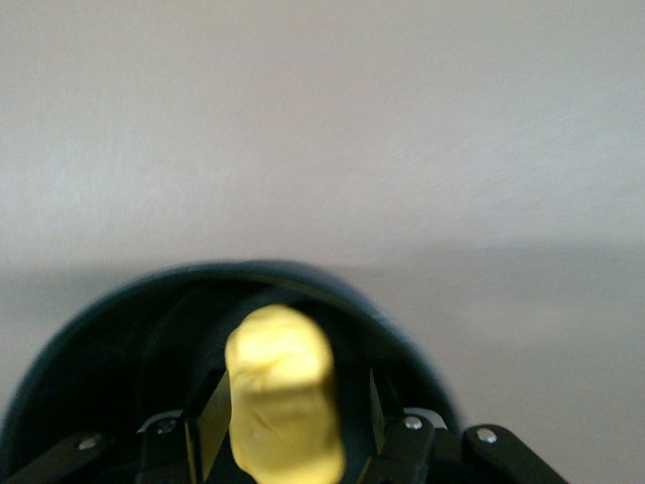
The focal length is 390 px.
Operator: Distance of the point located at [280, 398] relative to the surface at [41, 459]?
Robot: About 8.4 cm
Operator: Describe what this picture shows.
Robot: A black gripper holds a lumpy yellow object over a dark, round container that sits on a plain pale surface.
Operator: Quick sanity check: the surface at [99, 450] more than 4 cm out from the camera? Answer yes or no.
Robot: Yes
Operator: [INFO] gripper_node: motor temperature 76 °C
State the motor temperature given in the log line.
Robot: 76 °C
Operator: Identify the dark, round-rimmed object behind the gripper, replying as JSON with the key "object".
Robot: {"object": "a dark, round open container, such as a pot or bowl"}
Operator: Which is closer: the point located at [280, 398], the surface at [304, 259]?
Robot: The point located at [280, 398]
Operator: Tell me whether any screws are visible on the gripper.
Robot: Yes, there are screws on the gripper.
